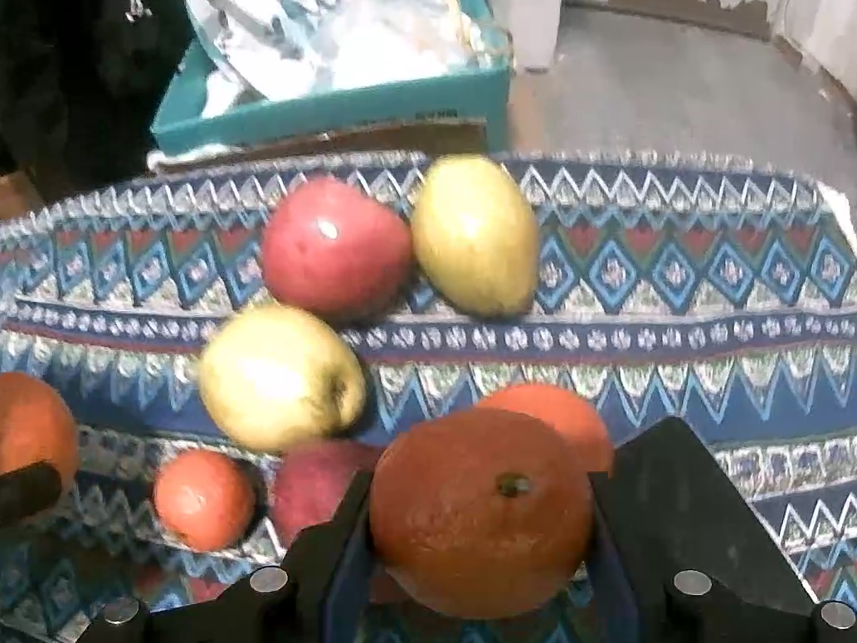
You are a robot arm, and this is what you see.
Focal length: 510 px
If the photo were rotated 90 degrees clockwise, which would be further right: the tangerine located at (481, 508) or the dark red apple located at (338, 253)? The dark red apple
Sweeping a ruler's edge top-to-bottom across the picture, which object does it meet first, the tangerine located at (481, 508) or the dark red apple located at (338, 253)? The dark red apple
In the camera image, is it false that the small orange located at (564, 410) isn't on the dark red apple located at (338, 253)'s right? Yes
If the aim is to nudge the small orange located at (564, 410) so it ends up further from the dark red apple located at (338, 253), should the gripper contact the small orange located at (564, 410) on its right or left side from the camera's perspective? Left
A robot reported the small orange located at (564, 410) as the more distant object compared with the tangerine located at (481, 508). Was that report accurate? Yes
